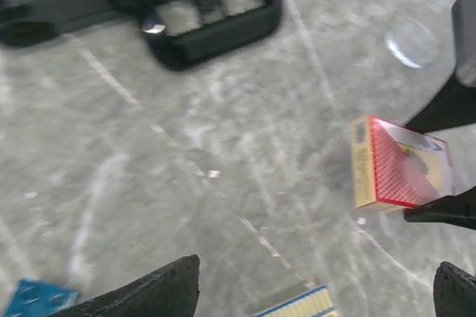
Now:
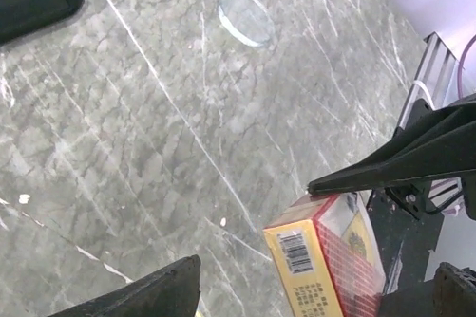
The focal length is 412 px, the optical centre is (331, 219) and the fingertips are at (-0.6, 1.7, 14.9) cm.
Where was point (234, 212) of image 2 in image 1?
[373, 215]
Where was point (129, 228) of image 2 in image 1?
[284, 211]
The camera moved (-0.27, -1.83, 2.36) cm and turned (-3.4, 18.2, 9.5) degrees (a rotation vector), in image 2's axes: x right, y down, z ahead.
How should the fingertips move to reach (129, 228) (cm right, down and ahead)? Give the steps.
Same point in image 1: (284, 211)
Lens distortion: small
Corrected for the turn = (284, 211) rotated by (3.4, -18.2, -9.5) degrees = (139, 205)
Disparity in y = 205 − 228 = -23 px
Pixels from centre = 205 − 219 = -14 px
Depth = (focal length × move down − pixels from centre × move ahead) / disparity = (412 × (-1.83) − (-14) × 2.36) / (-23) = (-753.96 − (-33.04)) / (-23) = -720.92 / (-23) = 31.3 cm
Right of the camera ≈ -15.5 cm
Down from the camera ≈ 0.6 cm
From the fingertips = (right, down, depth) − fingertips = (-15.5, 0.6, 31.3) − (-0.6, 1.7, 14.9) = (-14.9, -1.1, 16.4) cm
Is that point where the fingertips would close? no
